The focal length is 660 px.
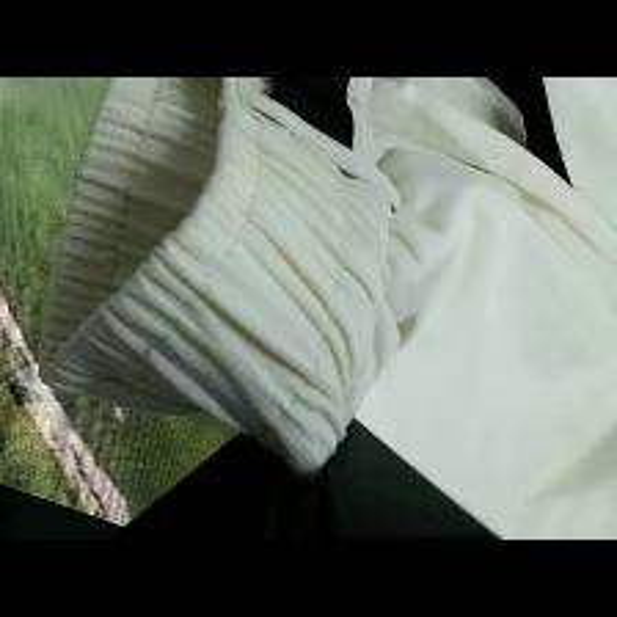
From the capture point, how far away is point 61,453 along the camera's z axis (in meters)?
0.251

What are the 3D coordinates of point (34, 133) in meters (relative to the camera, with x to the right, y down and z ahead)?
(-0.091, -0.067, 0.237)

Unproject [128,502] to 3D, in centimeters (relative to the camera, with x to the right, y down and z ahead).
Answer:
(-6.3, 7.2, 26.1)

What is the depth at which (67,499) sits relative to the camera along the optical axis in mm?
254

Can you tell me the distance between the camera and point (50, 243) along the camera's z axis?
242mm

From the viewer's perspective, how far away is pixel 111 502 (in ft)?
0.854

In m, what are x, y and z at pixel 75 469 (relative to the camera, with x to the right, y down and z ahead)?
(-0.081, 0.058, 0.254)

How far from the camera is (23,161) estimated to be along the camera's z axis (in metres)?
0.237

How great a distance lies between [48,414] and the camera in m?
0.248

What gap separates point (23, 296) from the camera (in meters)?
0.240

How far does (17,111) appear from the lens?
0.768 ft

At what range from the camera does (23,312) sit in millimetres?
241
